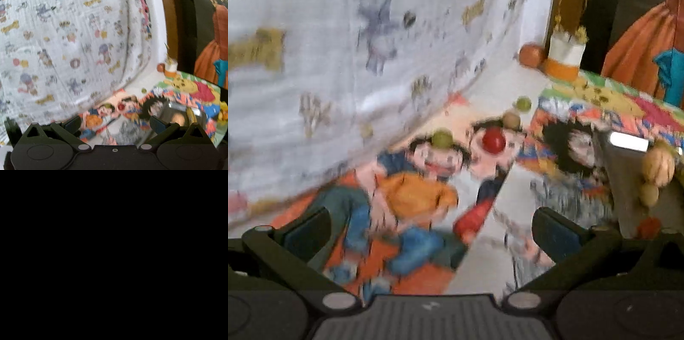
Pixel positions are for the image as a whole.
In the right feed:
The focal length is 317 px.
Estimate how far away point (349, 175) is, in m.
0.317
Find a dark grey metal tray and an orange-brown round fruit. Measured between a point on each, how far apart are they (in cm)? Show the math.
Dark grey metal tray: pixel (623, 178), depth: about 37.1 cm
Orange-brown round fruit: pixel (530, 55), depth: about 72.4 cm
Gap in the image plane: about 25.3 cm
Depth gap = 72.4 - 37.1 = 35.3 cm
Total distance = sqrt(gap in the image plane^2 + depth gap^2) = sqrt(25.3^2 + 35.3^2) = 43.4 cm
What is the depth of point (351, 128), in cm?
26.7
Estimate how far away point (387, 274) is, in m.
0.226
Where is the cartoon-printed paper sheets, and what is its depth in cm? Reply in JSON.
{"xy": [403, 199], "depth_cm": 30.3}
